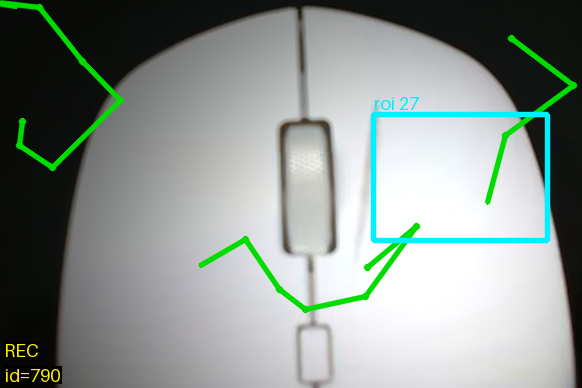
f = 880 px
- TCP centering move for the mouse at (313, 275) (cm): right by 0 and up by 2
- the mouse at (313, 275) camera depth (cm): 10
